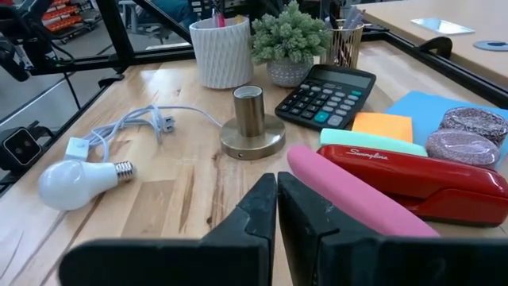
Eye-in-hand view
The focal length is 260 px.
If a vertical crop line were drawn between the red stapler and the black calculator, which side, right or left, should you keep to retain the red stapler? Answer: right
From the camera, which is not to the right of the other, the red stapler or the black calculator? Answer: the black calculator
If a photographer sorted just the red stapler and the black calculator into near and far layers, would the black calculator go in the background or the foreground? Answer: the background
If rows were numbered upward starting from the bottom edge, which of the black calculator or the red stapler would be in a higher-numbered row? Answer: the black calculator
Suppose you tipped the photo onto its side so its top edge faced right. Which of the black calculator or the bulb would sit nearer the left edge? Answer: the bulb
